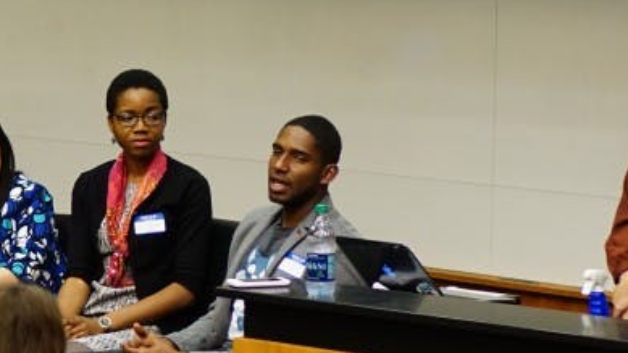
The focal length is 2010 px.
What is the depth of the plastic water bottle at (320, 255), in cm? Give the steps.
Opposite edges: (324, 201), (318, 297)
Real span ≈ 25.7 cm
Apparent span = √((324 − 318)² + (297 − 201)²) = 96 px
Depth = focal length × real span ÷ apparent span = 2010 × 25.7 ÷ 96 = 538.1 cm
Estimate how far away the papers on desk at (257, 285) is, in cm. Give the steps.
Opposite edges: (223, 285), (292, 284)
Real span ≈ 17.4 cm
Apparent span = √((292 − 223)² + (285 − 284)²) = 69 px
Depth = focal length × real span ÷ apparent span = 2010 × 17.4 ÷ 69 = 506.9 cm
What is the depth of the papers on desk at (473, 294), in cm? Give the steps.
Opposite edges: (438, 289), (518, 300)
Real span ≈ 20.8 cm
Apparent span = √((518 − 438)² + (300 − 289)²) = 81 px
Depth = focal length × real span ÷ apparent span = 2010 × 20.8 ÷ 81 = 516.1 cm
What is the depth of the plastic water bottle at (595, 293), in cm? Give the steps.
Opposite edges: (594, 269), (597, 316)
Real span ≈ 12.3 cm
Apparent span = √((597 − 594)² + (316 − 269)²) = 47 px
Depth = focal length × real span ÷ apparent span = 2010 × 12.3 ÷ 47 = 526.0 cm
